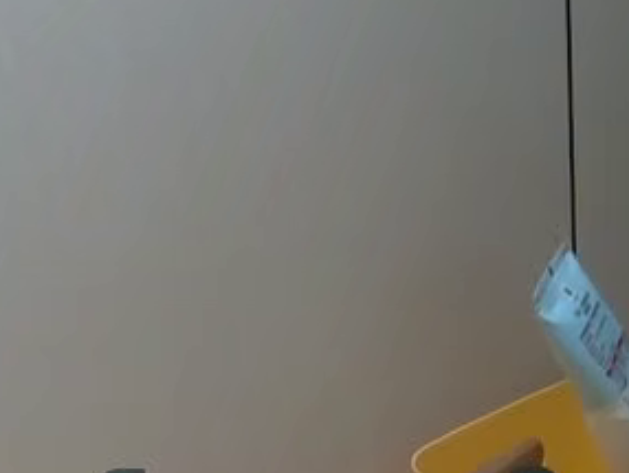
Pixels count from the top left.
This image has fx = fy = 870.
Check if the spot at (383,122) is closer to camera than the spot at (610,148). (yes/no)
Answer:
yes
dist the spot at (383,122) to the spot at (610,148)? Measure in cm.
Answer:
approx 20.7 centimetres
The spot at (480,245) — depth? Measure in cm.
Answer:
54.7 centimetres, roughly.
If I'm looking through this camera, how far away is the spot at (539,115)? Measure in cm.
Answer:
The camera is 56.7 centimetres from the spot at (539,115).
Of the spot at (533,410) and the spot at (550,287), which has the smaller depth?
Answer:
the spot at (550,287)
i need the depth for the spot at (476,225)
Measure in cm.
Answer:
The camera is 54.3 centimetres from the spot at (476,225).
